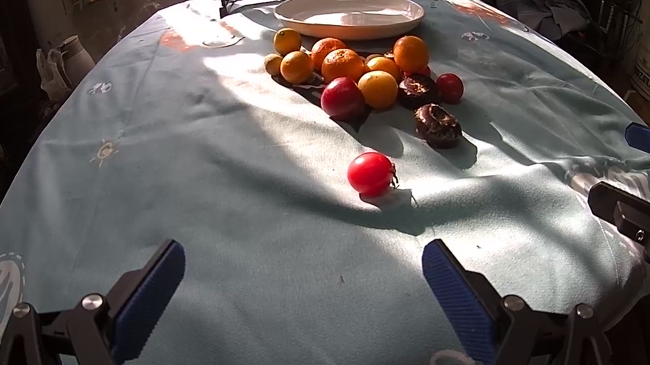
From the camera's viewpoint, the farther of the cherry tomato seen at 372,172 and the white plate seen at 345,15 is the white plate.
From the image, the width of the cherry tomato seen at 372,172 is estimated at 0.03 m.
